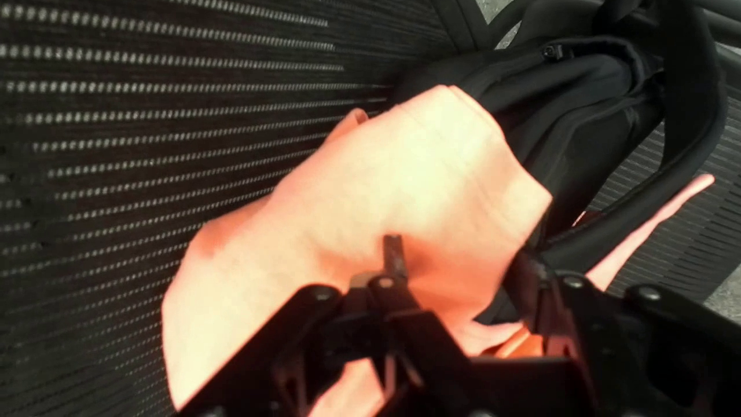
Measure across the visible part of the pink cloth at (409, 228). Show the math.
Real size ≈ 15.4 cm
Edges: (177, 271), (549, 203)
Size in the image = sqrt((549 - 177)^2 + (271 - 203)^2) = 378 px
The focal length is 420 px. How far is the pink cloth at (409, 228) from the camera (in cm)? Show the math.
Distance = focal length * real size / size in the image = 420 * 15.4 / 378 = 17.1 cm
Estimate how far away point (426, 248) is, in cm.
15.7
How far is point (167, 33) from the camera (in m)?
0.13
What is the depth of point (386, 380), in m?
0.11
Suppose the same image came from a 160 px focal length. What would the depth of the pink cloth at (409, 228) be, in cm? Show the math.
Distance = focal length * real size / size in the image = 160 * 15.4 / 378 = 6.5 cm
